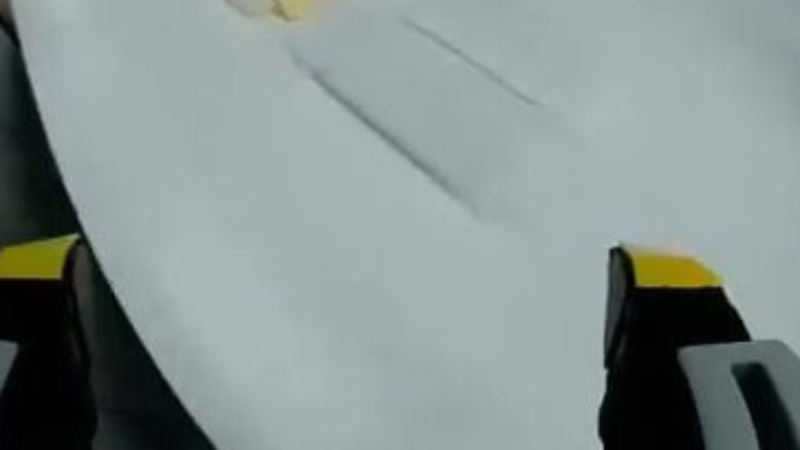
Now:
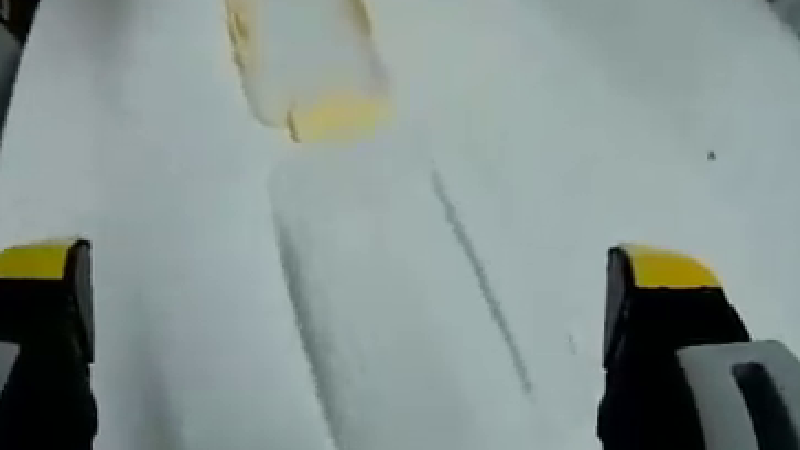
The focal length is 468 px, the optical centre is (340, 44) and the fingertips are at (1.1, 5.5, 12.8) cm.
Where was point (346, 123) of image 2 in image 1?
out of view
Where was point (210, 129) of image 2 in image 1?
[219, 29]
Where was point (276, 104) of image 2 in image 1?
[261, 1]
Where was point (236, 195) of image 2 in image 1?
[266, 61]
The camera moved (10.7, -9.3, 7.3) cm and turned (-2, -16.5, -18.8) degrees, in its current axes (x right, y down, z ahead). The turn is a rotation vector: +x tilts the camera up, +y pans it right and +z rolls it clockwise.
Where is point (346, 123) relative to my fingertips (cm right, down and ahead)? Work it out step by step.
In image 1: out of view, so can't triangulate
Depth by eye ~ 32.1 cm
Right of the camera = (x - centre x) * depth / focal length = (346 - 340) * 32.1 / 468 = 0.4 cm
Down from the camera = (y - centre y) * depth / focal length = (123 - 44) * 32.1 / 468 = 5.4 cm
From the fingertips = (right, down, depth) - fingertips = (0.4, 5.4, 32.1) - (1.1, 5.5, 12.8) = (-0.7, -0.1, 19.3) cm
Is that point where the fingertips would close? no
